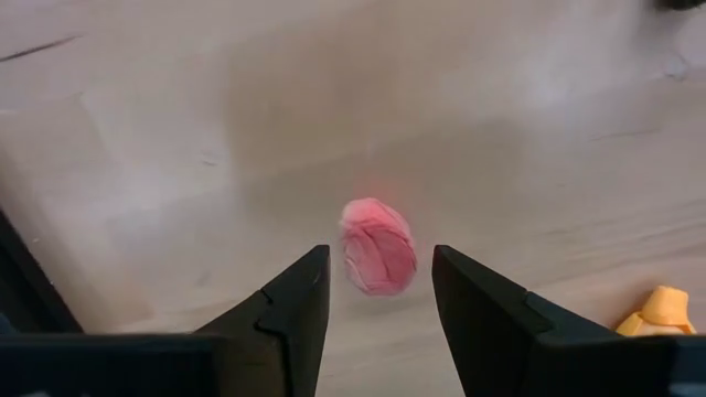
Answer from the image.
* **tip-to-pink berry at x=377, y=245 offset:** left: 3 mm, up: 5 mm, forward: 4 mm
